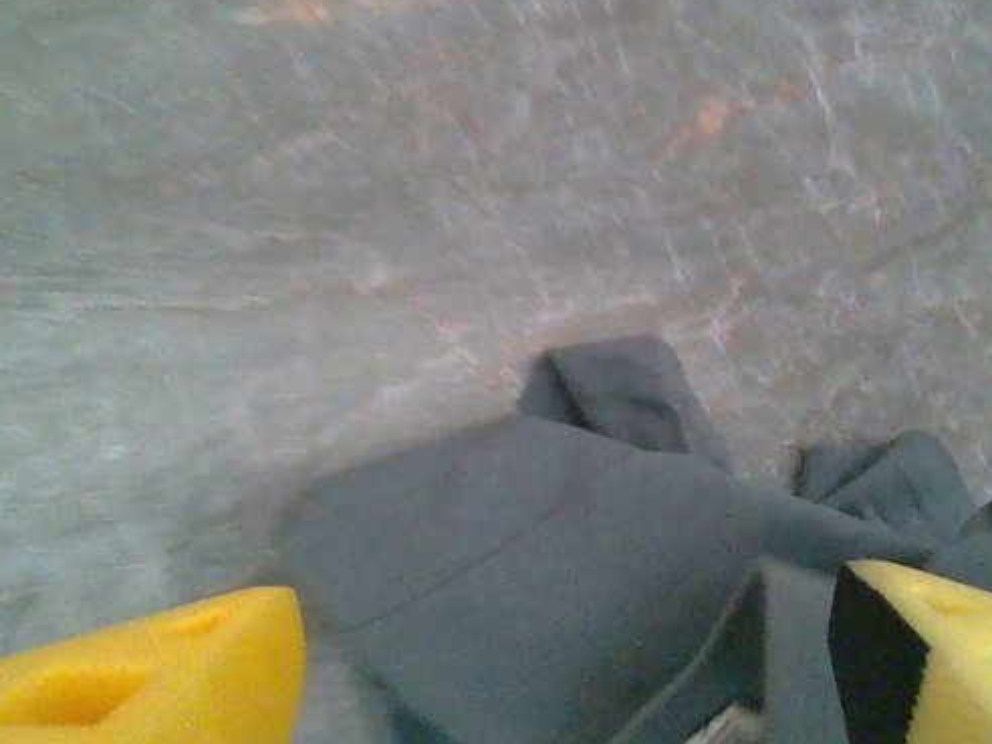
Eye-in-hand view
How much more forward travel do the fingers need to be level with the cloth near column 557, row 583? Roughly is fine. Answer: 9 cm
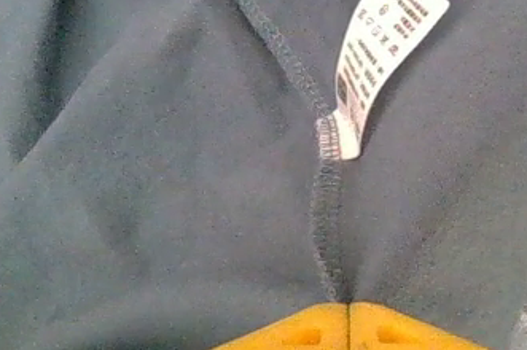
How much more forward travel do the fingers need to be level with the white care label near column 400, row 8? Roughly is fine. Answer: 10 cm
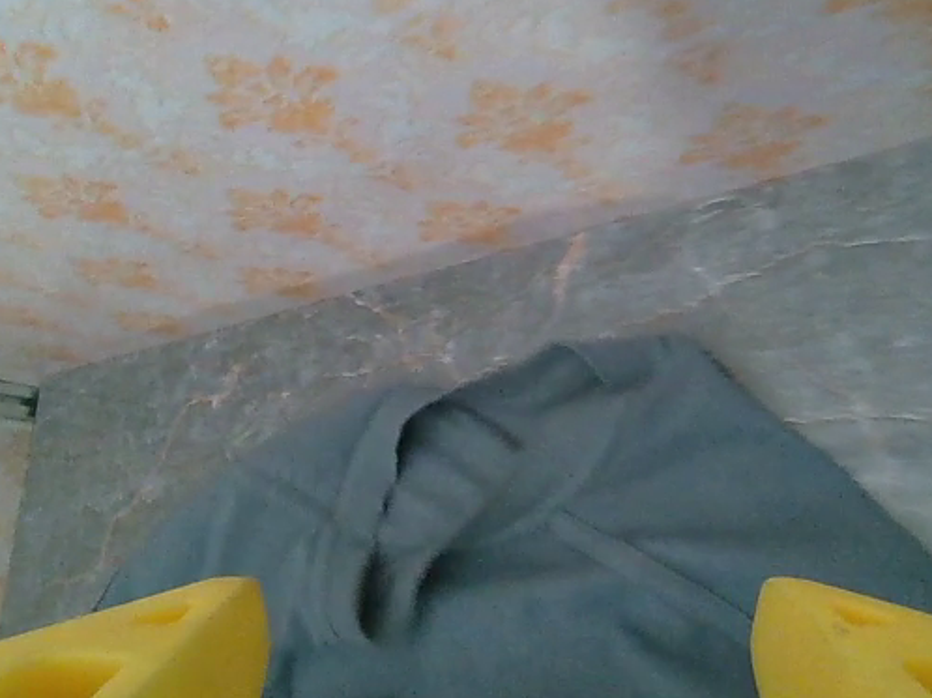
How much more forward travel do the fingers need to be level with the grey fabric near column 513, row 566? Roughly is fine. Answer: 19 cm
